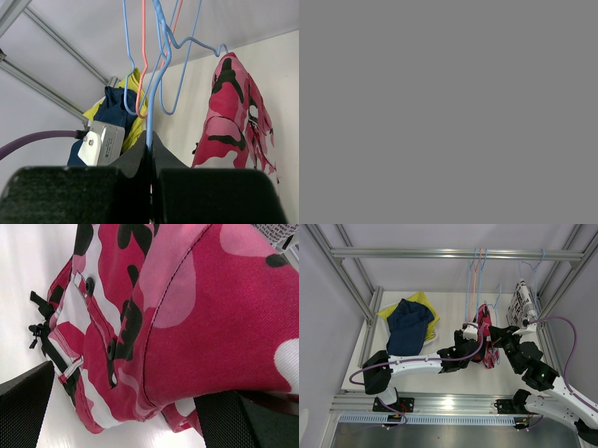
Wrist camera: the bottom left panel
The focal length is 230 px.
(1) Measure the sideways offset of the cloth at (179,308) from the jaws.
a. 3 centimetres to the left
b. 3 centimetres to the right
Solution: b.
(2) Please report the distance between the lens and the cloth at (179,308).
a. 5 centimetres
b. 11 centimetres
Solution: b.
